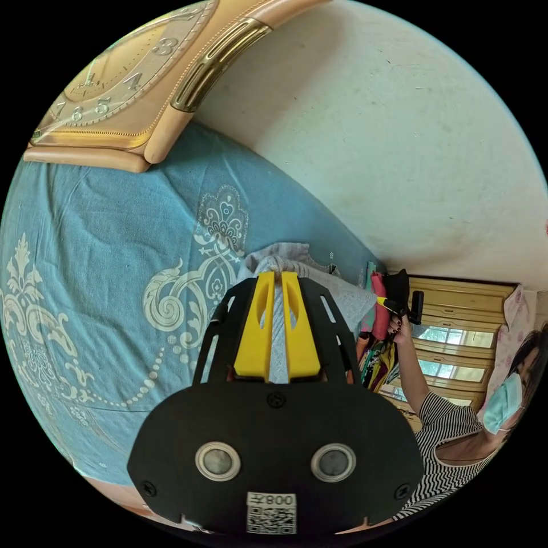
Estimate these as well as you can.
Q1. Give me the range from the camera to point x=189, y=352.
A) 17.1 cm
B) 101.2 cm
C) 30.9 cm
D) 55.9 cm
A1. C

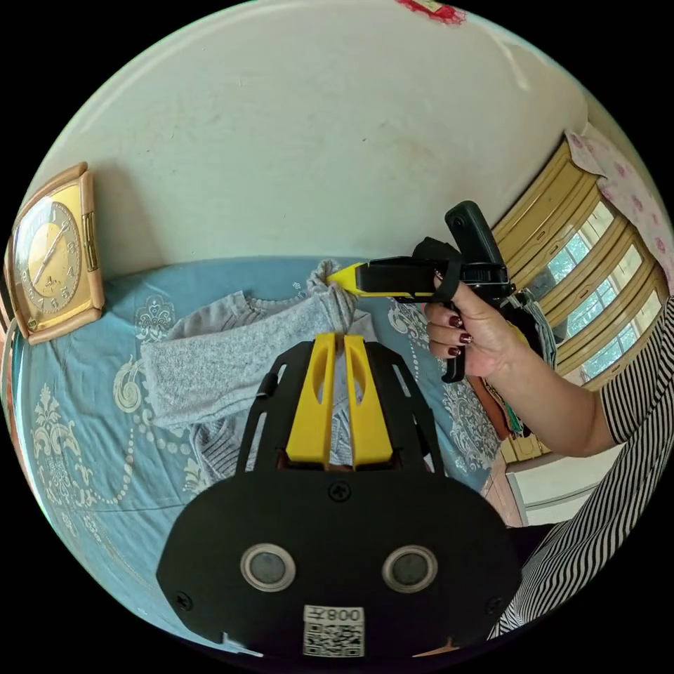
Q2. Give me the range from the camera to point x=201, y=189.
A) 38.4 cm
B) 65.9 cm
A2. A

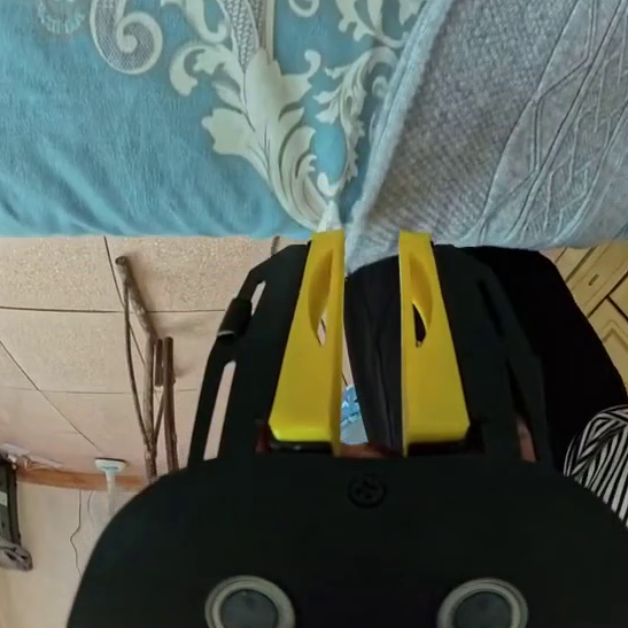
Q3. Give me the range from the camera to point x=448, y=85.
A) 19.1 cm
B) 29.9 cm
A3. A

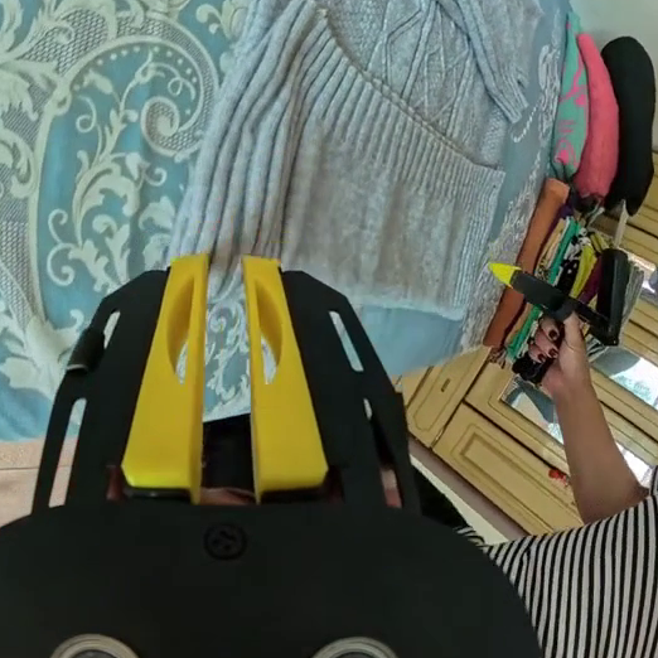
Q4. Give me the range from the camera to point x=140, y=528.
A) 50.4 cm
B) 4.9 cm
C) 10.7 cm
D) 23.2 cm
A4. B

